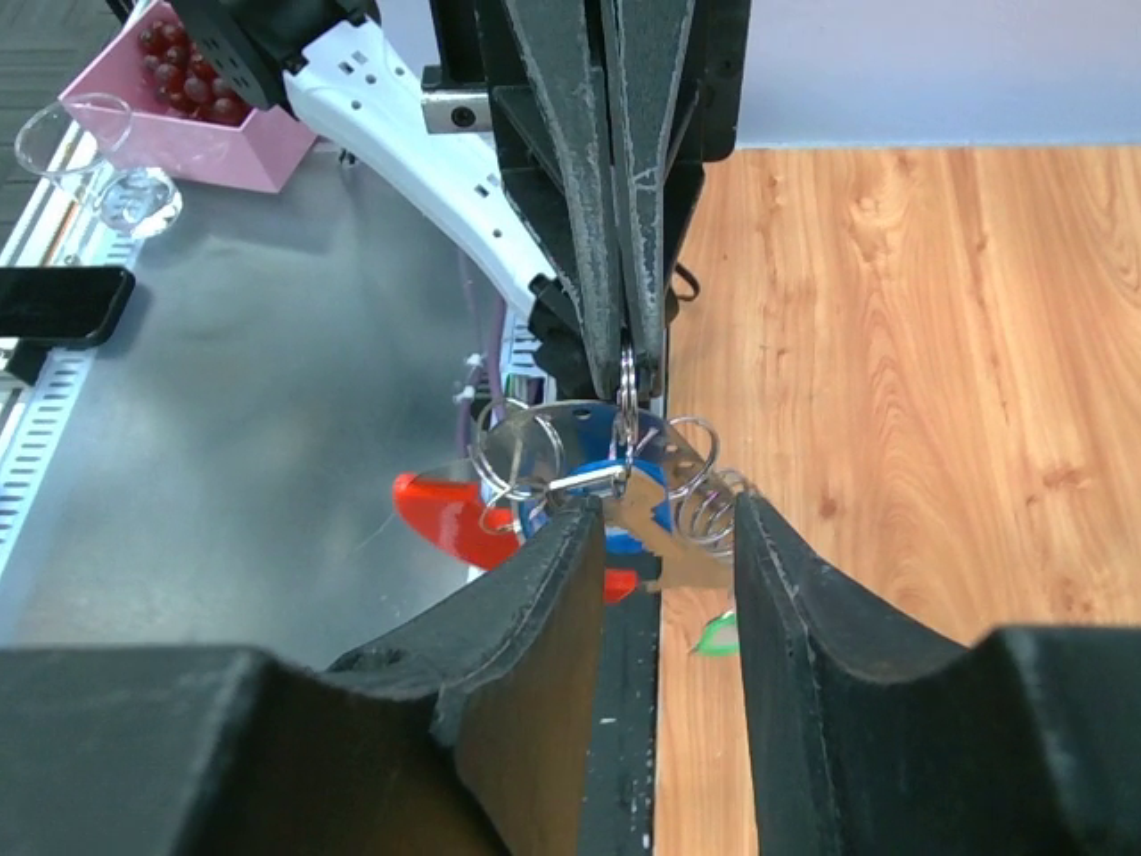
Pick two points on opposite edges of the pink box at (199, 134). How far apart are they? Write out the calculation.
Real size: about 18.0 cm
Opposite edges: (104, 51), (264, 192)
Size in pixels = sqrt((264 - 104)^2 + (192 - 51)^2) = 213 px
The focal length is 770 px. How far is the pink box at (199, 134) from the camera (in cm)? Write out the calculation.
Distance = focal length * real size / size in pixels = 770 * 18.0 / 213 = 65.1 cm
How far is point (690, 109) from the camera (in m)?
0.173
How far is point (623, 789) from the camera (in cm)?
46.0
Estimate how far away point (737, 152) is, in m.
0.691
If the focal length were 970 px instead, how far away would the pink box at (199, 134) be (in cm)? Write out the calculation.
Distance = focal length * real size / size in pixels = 970 * 18.0 / 213 = 82.0 cm
